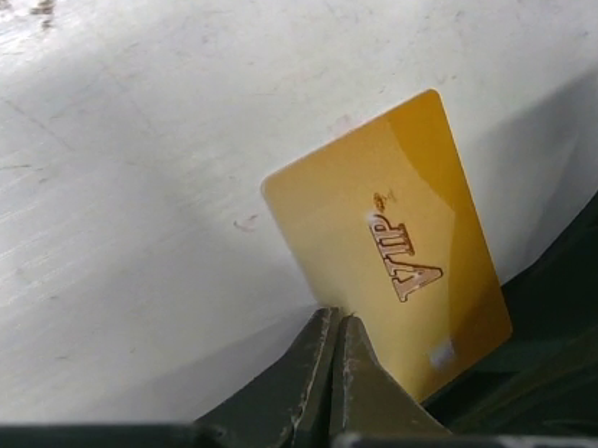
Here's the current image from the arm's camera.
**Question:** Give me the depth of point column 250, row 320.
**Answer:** approx. 142 mm

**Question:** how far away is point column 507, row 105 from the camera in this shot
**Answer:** approx. 158 mm

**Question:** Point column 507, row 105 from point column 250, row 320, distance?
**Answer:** approx. 93 mm

